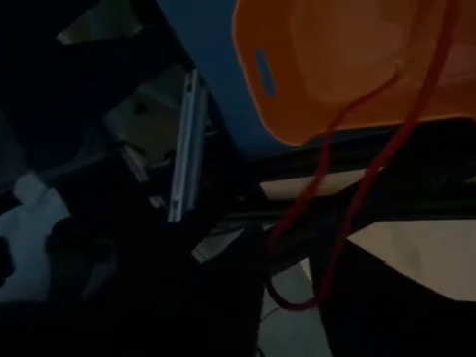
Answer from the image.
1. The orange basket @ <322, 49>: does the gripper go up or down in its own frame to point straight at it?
Up.
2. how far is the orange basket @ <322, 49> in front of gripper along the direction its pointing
Around 154 mm.
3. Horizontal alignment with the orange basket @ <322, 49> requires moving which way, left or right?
Right.
